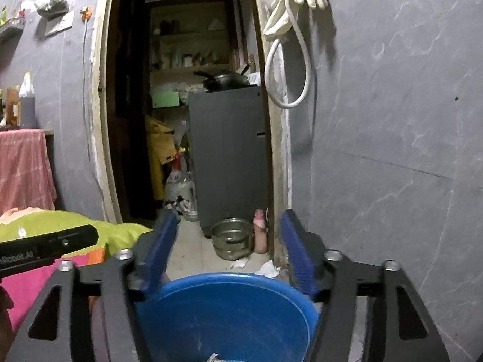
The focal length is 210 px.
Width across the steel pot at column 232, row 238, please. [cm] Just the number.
20.9
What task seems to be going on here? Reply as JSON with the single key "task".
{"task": "handling laundry or other cloth items around a tub"}
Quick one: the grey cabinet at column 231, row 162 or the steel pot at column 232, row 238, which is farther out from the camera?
grey cabinet
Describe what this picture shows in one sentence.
A gripper's two dark jaws reach over a round tub beside colourful cloth, in a room with grey marble-patterned walls and a doorway leading to a cluttered space with a cabinet and a metal pot on the floor.
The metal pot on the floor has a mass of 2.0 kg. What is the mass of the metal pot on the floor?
2.0 kg
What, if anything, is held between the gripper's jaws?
Nothing; the jaws are open
